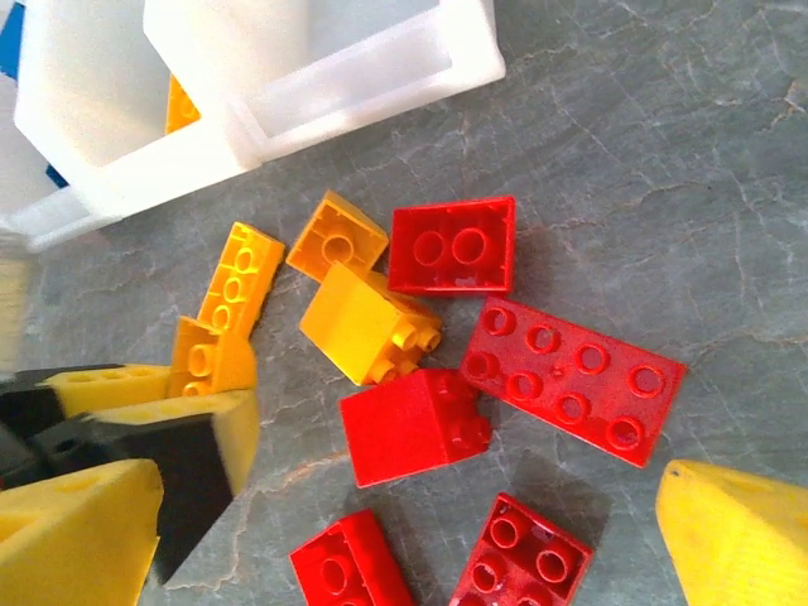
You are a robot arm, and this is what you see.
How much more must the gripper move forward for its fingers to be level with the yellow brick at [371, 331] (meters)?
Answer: Approx. 0.086 m
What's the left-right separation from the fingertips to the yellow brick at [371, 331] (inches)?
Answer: Left by 0.5 in
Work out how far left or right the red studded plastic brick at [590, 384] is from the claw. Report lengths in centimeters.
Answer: Right by 5.4 cm
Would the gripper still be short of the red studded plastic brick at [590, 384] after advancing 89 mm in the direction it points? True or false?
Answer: False
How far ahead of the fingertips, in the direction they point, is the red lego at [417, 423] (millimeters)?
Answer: Approx. 60 mm
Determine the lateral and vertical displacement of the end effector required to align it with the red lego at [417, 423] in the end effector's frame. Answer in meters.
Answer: Right by 0.002 m, then down by 0.036 m
